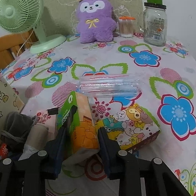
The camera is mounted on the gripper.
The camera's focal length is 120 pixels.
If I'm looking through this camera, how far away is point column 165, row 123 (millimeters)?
147
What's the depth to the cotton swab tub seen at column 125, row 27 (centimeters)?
36.1
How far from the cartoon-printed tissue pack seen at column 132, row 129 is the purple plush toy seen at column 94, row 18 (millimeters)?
358
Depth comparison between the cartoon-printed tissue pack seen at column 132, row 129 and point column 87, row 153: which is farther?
cartoon-printed tissue pack seen at column 132, row 129
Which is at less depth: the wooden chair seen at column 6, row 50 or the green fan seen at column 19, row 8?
green fan
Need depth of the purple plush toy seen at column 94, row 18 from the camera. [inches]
12.7
